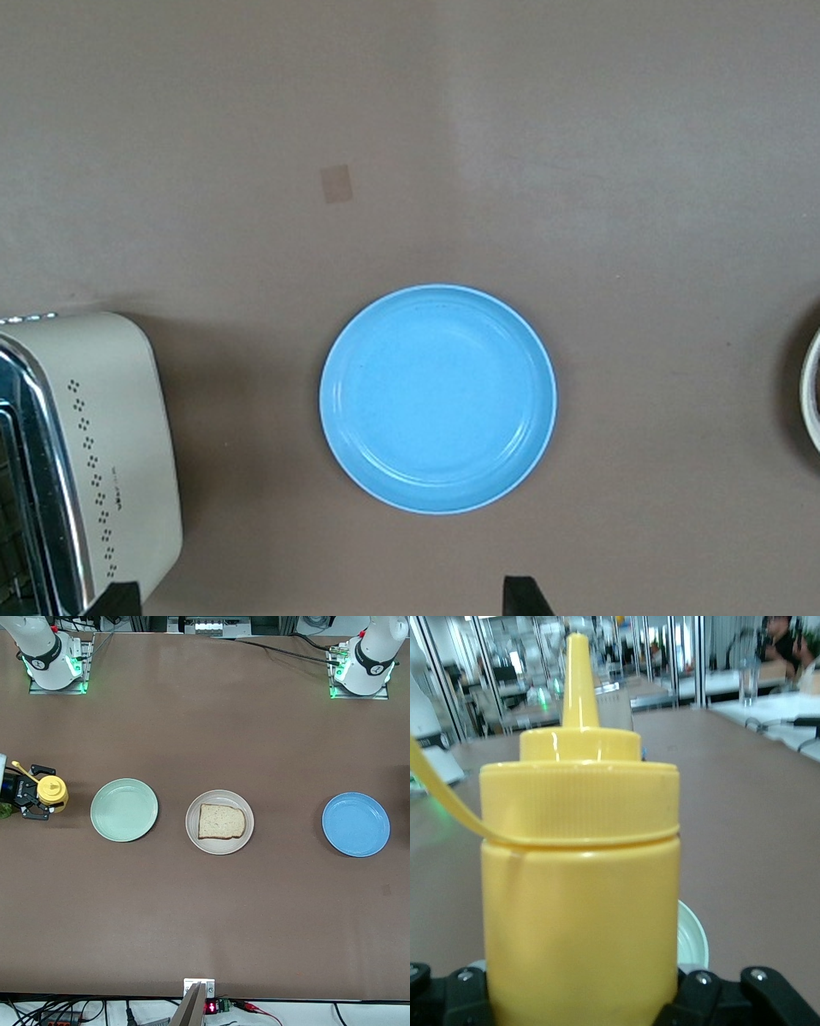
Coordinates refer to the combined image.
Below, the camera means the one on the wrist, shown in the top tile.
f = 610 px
How much is the width of the blue plate at <437, 401>?
~20.0 centimetres

What's the depth to the beige plate at <813, 425>?
~50.1 centimetres

